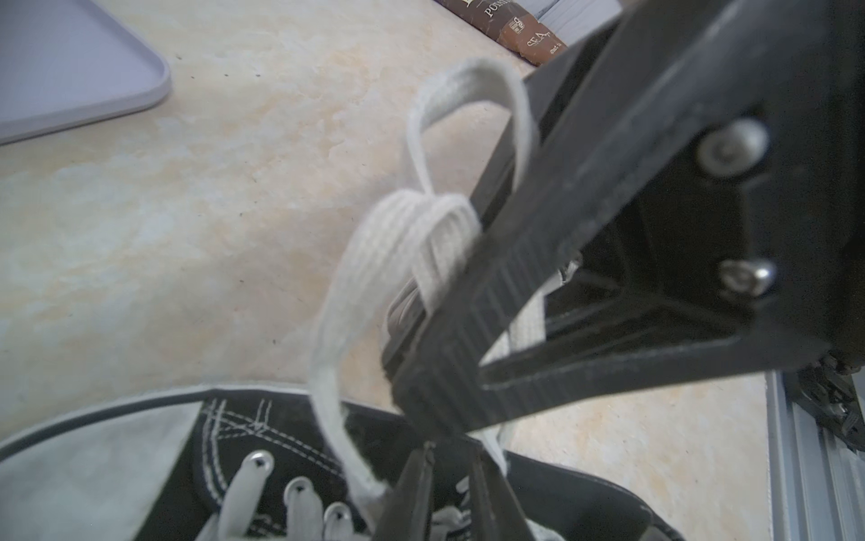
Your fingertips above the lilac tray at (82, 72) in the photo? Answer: No
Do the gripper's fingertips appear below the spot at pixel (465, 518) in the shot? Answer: No
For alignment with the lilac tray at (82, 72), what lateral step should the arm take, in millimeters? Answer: Left 223mm
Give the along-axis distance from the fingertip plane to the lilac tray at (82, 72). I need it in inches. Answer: 6.4in
